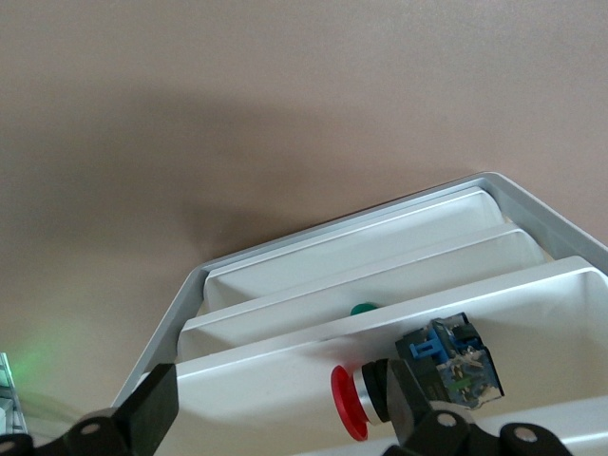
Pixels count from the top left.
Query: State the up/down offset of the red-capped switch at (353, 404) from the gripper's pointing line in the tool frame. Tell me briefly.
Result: Should be 0.7 inches down.
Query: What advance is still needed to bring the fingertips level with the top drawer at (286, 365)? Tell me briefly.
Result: Approximately 1.3 inches.
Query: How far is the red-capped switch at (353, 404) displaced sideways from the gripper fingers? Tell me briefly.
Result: 1.3 inches to the right.
